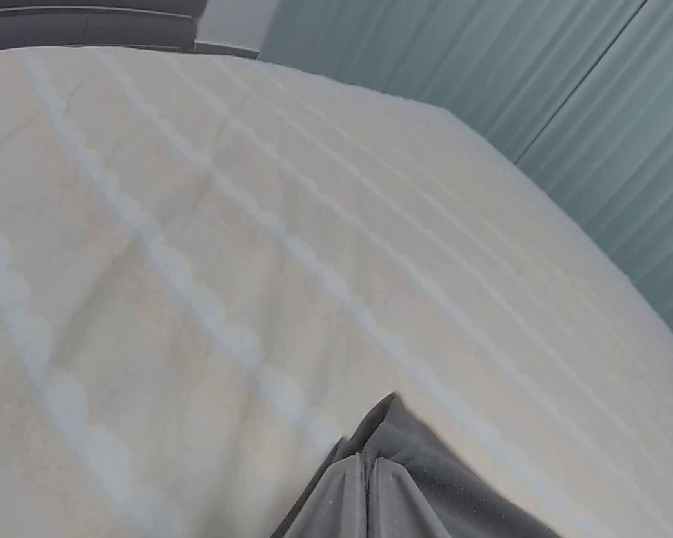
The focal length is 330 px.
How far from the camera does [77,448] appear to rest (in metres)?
0.094

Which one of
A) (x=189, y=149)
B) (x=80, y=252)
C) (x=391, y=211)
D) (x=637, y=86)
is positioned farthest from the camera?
(x=637, y=86)

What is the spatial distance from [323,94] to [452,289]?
408mm

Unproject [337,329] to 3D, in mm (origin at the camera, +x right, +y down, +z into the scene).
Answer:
(0, 35, 192)

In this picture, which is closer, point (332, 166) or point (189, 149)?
point (189, 149)

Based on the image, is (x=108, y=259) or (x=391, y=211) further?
(x=391, y=211)

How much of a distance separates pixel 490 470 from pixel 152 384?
0.187 m

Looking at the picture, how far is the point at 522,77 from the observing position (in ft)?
3.925

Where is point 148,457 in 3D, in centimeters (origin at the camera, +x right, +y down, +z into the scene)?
(-7.2, 6.8, 10.6)

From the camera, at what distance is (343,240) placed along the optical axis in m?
0.254

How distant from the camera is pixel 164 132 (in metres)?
0.249

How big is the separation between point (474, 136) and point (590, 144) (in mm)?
575

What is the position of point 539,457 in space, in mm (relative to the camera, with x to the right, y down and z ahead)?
(141, 132, 188)

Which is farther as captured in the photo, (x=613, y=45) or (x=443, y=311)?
(x=613, y=45)

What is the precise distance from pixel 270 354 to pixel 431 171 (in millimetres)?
413

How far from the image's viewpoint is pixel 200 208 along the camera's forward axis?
20.9cm

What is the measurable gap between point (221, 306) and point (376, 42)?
1788 mm

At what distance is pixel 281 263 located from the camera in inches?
8.15

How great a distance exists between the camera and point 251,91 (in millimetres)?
390

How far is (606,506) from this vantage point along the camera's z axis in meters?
0.177

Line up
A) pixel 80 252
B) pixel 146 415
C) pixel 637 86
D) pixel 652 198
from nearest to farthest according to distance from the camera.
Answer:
pixel 146 415, pixel 80 252, pixel 637 86, pixel 652 198

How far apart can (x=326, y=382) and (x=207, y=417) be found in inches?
2.44

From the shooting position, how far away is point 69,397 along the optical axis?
104 millimetres
